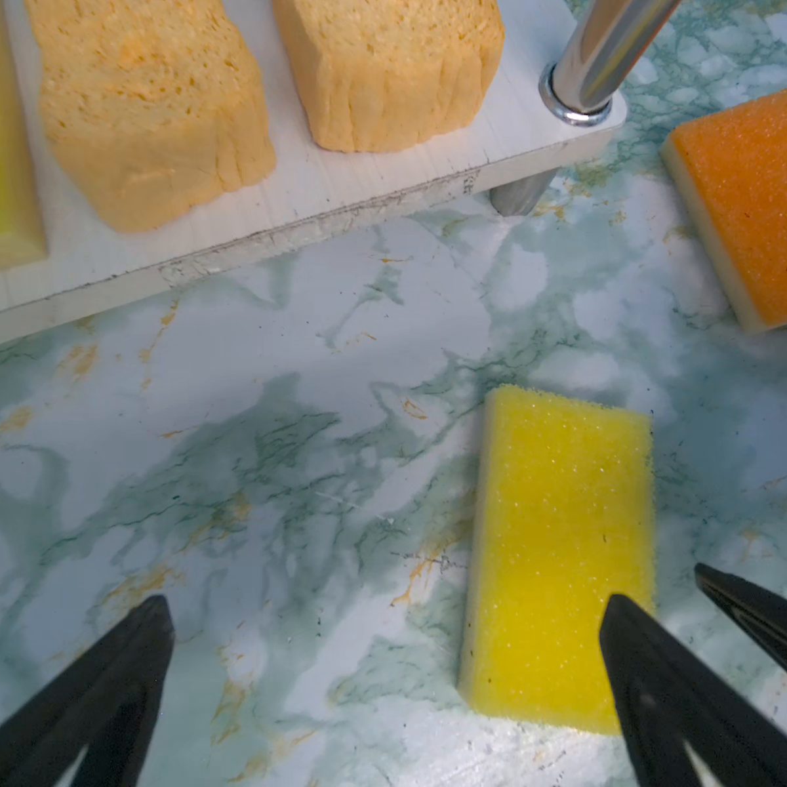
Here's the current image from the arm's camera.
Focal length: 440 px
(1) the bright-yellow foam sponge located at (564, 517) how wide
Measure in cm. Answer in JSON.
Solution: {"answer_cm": 7.4}
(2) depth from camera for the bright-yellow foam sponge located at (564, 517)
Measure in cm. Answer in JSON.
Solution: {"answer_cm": 17.9}
